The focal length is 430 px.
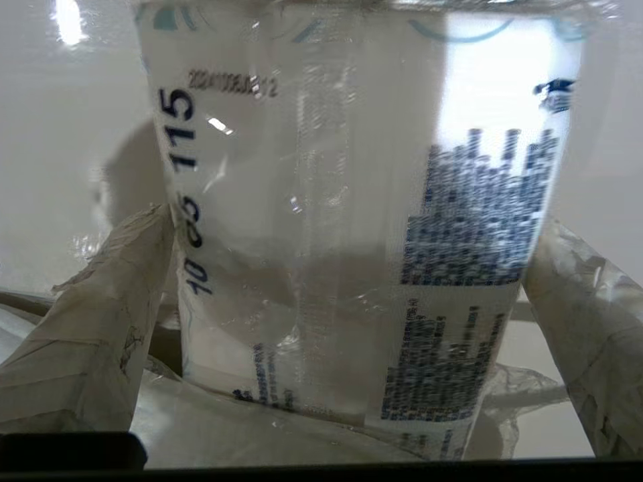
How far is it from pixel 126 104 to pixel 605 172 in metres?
0.144

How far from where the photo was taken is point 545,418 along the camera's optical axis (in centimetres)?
17.7

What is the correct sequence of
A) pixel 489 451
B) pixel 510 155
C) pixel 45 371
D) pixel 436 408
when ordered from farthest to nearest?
pixel 489 451 → pixel 436 408 → pixel 510 155 → pixel 45 371

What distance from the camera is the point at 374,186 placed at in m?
0.090

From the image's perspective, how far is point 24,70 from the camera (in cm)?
12.2

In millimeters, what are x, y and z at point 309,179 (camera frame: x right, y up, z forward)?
(-3, 13, 89)

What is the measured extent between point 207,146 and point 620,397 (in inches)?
3.57

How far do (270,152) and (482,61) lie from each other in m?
0.043

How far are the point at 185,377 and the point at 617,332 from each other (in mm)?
116

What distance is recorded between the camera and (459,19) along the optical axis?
0.076 m

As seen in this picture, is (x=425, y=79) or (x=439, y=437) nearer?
(x=425, y=79)

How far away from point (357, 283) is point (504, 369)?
0.099 metres

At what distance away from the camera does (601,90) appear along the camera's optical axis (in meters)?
0.121

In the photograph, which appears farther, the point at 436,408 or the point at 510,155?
the point at 436,408

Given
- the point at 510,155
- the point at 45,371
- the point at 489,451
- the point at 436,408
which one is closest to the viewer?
the point at 45,371

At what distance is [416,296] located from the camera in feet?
0.338

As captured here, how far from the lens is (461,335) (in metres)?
0.109

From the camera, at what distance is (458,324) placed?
0.107 metres

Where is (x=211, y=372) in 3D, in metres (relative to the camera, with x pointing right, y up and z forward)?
(-0.033, -0.040, 0.128)

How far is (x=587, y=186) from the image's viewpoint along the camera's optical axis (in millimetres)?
132

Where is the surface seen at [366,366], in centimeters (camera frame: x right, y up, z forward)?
(1.2, -3.3, 11.5)

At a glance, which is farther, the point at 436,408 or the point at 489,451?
the point at 489,451

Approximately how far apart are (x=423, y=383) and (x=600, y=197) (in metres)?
0.079
